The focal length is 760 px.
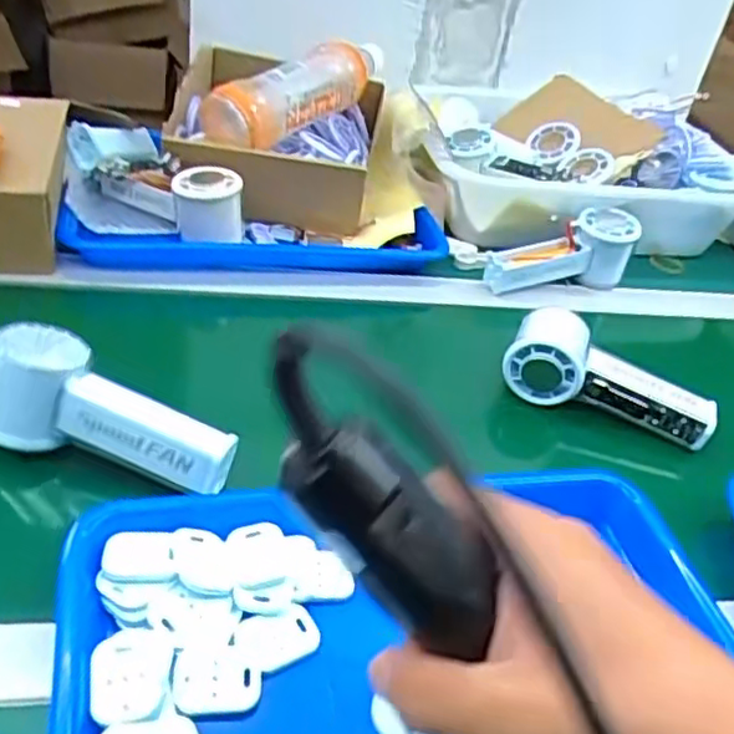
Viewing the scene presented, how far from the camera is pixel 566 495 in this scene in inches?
17.97

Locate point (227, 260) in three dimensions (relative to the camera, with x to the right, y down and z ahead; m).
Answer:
(-0.118, -0.090, 0.646)

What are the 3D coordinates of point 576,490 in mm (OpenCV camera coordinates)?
(126, 74, 460)

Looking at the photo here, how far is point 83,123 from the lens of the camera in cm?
69.6

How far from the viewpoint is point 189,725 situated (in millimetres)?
330

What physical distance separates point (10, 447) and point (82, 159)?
342 mm

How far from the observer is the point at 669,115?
0.846 m

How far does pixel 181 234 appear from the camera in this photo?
66.3 centimetres

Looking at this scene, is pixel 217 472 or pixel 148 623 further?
pixel 217 472

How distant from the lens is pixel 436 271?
0.697m

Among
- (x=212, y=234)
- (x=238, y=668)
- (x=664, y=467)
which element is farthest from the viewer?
(x=212, y=234)

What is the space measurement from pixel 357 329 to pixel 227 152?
0.196 meters

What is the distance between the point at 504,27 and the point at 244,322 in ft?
1.518

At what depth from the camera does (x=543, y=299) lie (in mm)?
698

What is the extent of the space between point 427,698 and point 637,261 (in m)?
0.637

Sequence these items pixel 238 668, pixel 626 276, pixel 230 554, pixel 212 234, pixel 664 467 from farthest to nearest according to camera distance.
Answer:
pixel 626 276
pixel 212 234
pixel 664 467
pixel 230 554
pixel 238 668

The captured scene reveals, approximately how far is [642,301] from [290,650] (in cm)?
50.6

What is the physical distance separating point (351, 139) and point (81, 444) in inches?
18.00

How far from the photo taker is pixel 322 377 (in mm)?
746

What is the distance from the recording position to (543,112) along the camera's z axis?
0.880m

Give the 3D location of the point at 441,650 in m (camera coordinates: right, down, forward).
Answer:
(0.023, 0.089, 0.240)

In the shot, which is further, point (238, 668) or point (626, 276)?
point (626, 276)

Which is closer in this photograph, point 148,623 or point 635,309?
point 148,623
